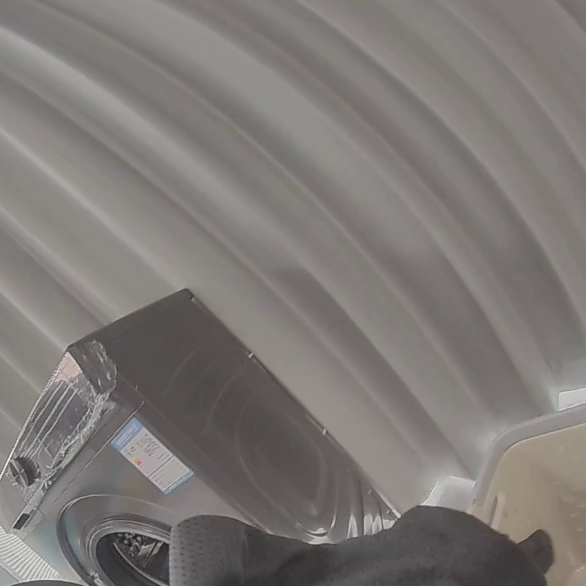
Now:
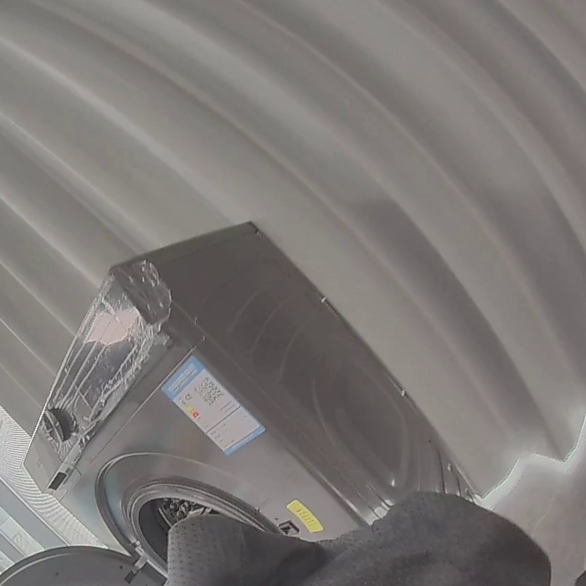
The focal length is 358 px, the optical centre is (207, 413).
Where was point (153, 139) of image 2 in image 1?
[102, 212]
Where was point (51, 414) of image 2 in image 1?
[17, 462]
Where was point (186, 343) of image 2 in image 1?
[129, 406]
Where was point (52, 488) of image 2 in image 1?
[16, 528]
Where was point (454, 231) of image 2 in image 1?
[361, 292]
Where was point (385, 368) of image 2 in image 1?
[307, 410]
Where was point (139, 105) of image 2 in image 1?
[90, 180]
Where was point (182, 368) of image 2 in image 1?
[127, 427]
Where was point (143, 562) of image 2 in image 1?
out of view
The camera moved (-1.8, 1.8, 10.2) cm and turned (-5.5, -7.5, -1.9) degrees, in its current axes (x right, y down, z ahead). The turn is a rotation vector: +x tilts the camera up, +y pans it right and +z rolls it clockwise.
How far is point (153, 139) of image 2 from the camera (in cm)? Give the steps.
Same point in image 1: (102, 212)
Lens distortion: too large to triangulate
Depth by eye ≈ 60.9 cm
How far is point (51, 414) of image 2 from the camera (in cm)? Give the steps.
Same point in image 1: (17, 462)
Lens distortion: too large to triangulate
Depth by eye ≈ 53.2 cm
